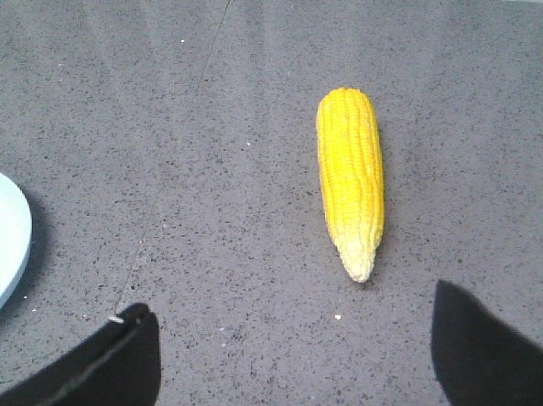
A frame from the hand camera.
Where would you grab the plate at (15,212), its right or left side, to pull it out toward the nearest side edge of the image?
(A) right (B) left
B
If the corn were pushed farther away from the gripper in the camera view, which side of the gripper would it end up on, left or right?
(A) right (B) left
A
